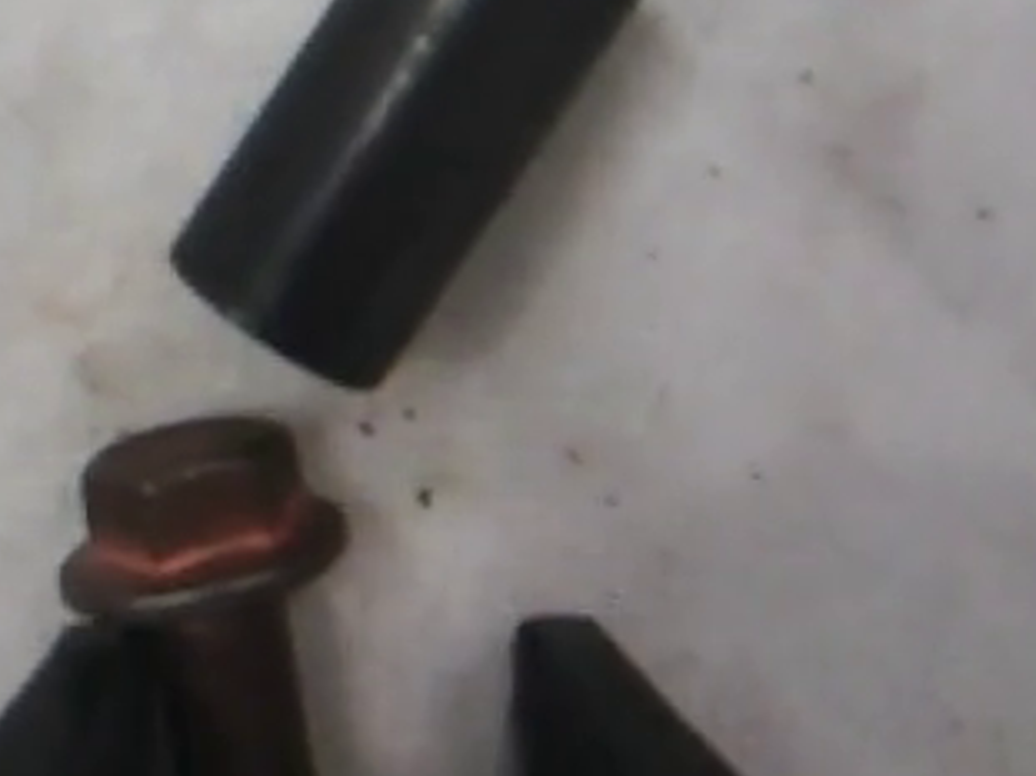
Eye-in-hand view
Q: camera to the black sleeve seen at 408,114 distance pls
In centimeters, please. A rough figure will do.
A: Depth: 11 cm.
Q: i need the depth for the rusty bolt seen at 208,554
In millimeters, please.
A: The rusty bolt seen at 208,554 sits about 108 mm away.
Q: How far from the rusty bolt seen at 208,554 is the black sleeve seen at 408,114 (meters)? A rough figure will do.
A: Roughly 0.03 m.
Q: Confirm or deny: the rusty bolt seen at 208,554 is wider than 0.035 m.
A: No.
